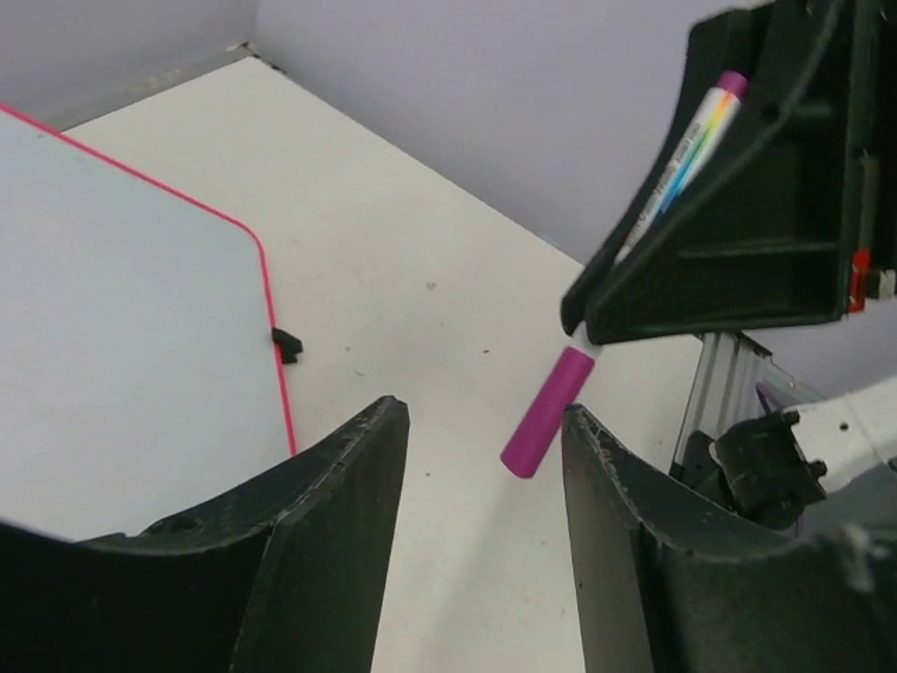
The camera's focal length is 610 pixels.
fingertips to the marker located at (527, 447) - 4.2cm
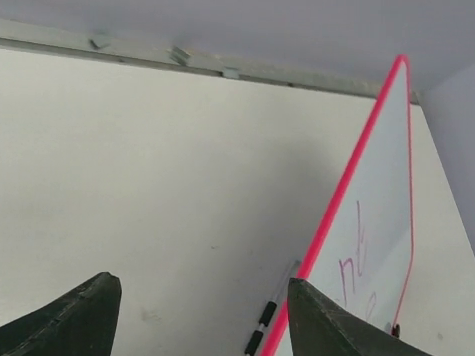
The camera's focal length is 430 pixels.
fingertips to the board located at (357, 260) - 21.7cm
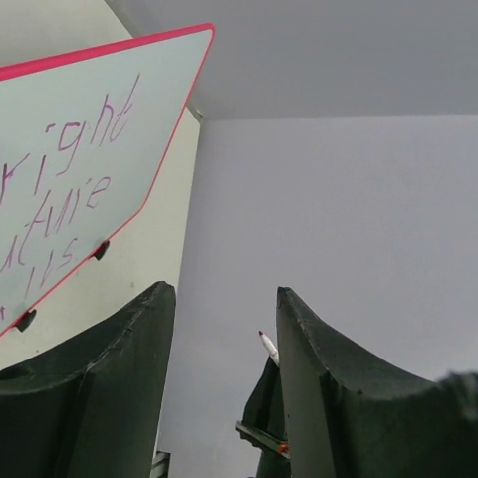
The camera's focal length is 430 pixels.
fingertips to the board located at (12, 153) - 21.1cm
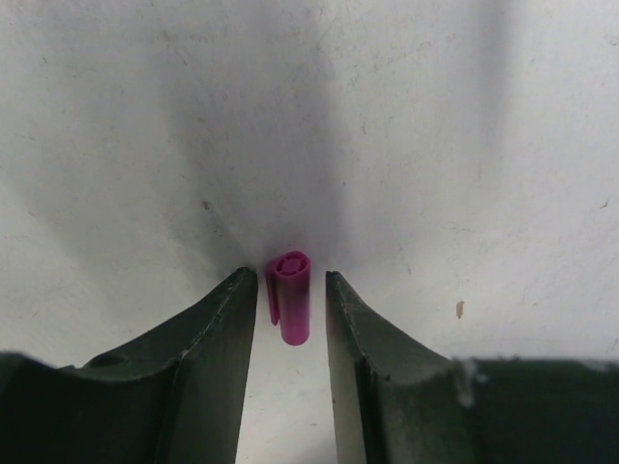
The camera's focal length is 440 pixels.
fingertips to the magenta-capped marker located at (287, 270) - 0.8cm
